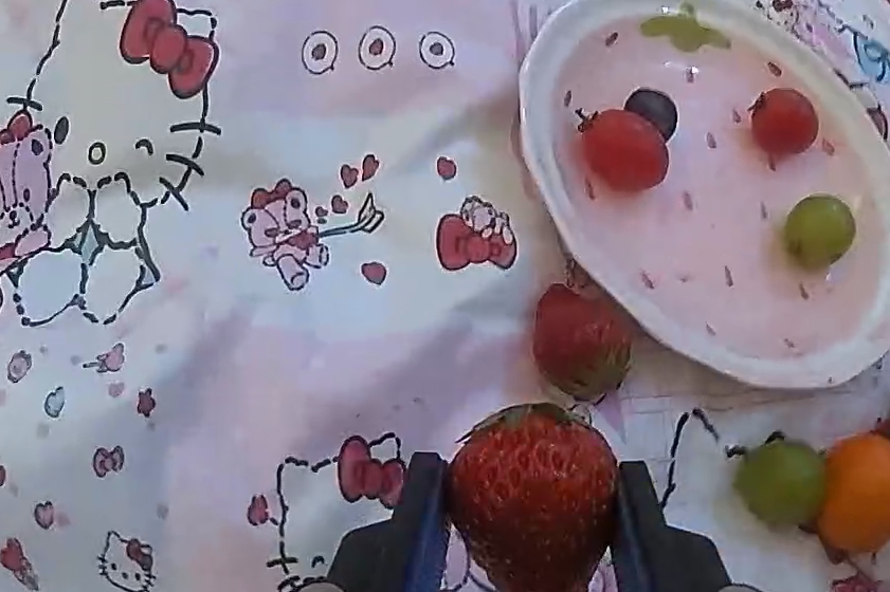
Width of the strawberry at x=530, y=491 greater than 7 cm? Write 1 for yes and 0 for no.

0

Q: distance between the strawberry at x=530, y=491 and the Hello Kitty sheet at x=165, y=227 (cm)? No need to be exact.

16

Camera-to-Hello Kitty sheet range (cm)? No need to be exact.

19

What's the depth of the strawberry at x=530, y=491 in this frame (cm)? No need to be exact.

11

